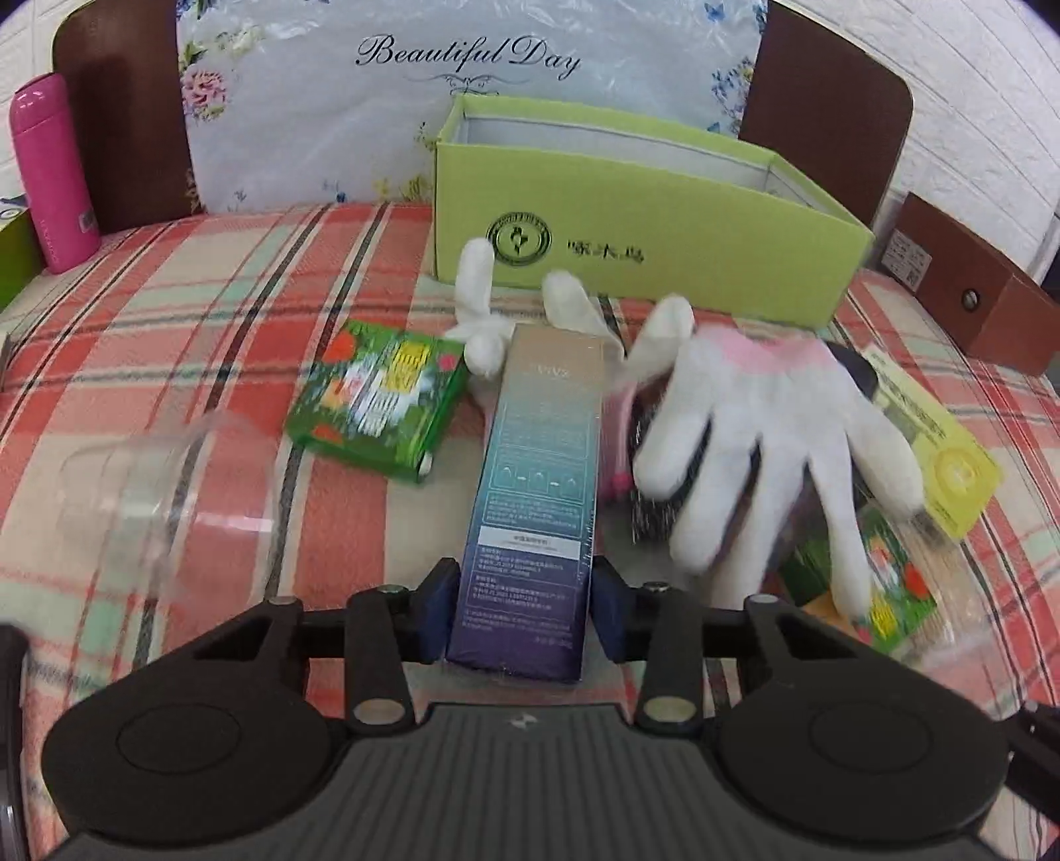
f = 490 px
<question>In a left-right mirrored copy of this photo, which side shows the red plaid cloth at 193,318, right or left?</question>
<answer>right</answer>
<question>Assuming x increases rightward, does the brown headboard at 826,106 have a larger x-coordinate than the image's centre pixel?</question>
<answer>yes</answer>
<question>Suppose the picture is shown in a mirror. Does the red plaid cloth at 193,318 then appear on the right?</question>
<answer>yes</answer>
